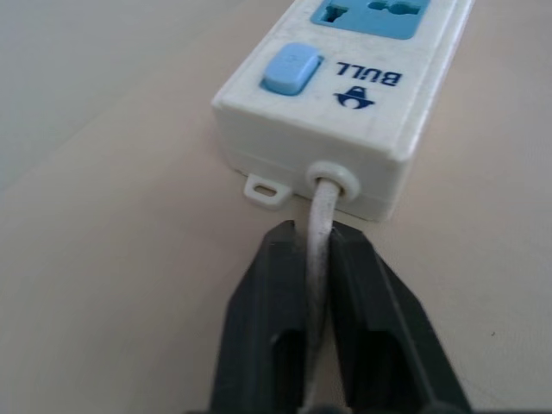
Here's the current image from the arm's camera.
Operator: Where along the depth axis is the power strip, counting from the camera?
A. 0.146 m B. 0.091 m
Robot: B
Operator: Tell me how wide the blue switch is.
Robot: 0.012 m
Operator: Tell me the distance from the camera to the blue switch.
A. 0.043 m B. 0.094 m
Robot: B
